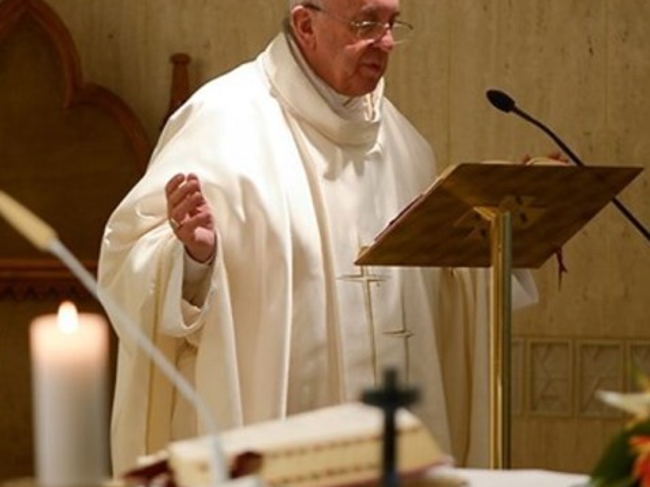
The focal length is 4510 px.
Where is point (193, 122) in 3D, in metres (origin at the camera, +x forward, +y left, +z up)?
(13.76, 0.40, 0.37)

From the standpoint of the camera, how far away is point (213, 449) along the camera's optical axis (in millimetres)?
6903

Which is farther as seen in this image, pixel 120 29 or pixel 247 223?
pixel 120 29

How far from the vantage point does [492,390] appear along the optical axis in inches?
464

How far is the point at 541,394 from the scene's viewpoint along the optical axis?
1705cm

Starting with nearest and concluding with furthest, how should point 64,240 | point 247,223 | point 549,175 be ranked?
point 549,175
point 247,223
point 64,240

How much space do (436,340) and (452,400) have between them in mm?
303

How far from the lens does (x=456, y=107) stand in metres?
17.0

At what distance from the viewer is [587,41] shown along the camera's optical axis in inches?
666

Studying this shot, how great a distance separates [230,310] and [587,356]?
4.11 meters

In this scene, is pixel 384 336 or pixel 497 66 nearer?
pixel 384 336

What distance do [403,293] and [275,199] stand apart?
616 millimetres

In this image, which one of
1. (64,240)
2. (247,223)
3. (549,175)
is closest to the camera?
(549,175)

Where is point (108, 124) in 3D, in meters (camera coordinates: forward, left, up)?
(16.75, 0.80, 0.44)

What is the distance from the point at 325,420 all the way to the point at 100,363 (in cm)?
207

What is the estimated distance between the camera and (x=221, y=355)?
514 inches

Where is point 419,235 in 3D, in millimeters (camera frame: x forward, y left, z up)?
(11582, -243, 21)

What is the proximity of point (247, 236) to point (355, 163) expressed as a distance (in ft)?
2.60

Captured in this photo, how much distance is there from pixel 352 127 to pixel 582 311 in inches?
125

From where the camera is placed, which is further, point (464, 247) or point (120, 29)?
point (120, 29)

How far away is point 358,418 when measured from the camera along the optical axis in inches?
291

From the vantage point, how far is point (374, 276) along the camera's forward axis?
1366 cm

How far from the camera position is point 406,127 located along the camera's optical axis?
1453 cm
